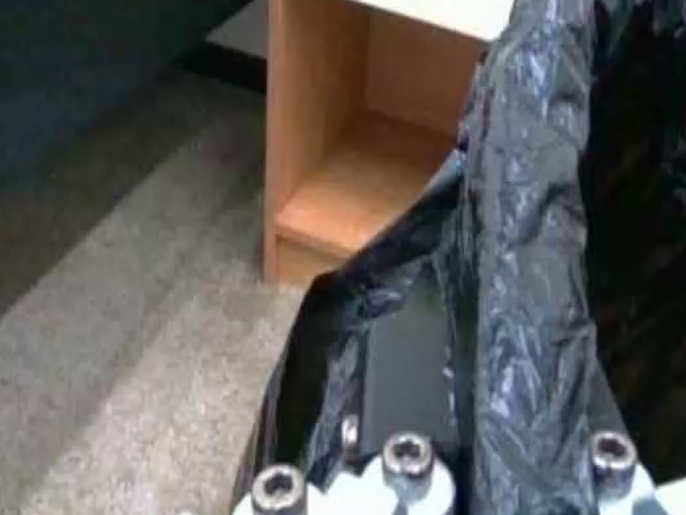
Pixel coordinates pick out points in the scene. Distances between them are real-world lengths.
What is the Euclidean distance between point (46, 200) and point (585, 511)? ~902 mm.
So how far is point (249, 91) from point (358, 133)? ~286 mm.
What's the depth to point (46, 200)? ~878 mm.
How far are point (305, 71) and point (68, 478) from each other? ~402 mm.
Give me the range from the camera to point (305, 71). ~751 mm.
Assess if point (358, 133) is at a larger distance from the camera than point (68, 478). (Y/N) Y.
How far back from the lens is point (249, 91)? ~1138 mm.
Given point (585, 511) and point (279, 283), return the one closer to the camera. Point (585, 511).
